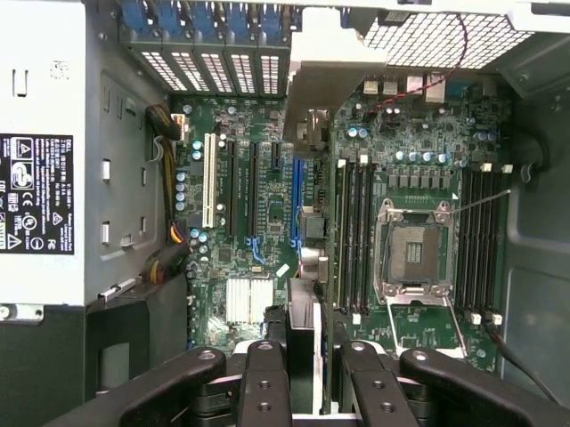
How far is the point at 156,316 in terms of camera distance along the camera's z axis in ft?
0.784

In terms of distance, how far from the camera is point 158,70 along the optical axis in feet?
0.883

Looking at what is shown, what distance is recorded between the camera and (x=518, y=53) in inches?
10.21

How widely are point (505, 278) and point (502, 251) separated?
0.027 m

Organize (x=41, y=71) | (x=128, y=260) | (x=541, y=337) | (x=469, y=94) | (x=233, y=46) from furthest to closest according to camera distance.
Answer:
(x=469, y=94) → (x=541, y=337) → (x=128, y=260) → (x=233, y=46) → (x=41, y=71)

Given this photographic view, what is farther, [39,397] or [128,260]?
[128,260]

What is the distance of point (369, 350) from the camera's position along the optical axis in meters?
0.107

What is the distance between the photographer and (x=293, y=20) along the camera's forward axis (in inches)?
8.37

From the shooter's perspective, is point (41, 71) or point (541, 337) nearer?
point (41, 71)

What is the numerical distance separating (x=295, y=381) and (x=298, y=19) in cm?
19.8

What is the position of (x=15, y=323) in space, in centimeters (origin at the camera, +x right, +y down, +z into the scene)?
(-14.7, 5.8, 19.0)

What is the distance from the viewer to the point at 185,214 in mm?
332

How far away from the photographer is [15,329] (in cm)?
19.0

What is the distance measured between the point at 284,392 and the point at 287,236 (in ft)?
0.842

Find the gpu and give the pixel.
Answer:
[307,99]

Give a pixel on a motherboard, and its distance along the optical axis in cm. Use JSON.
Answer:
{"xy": [268, 223], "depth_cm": 33.6}

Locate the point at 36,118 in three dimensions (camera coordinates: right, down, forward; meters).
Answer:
(-0.132, -0.053, 0.186)

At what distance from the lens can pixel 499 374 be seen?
34.5 centimetres

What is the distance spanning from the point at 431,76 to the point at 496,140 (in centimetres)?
9.7
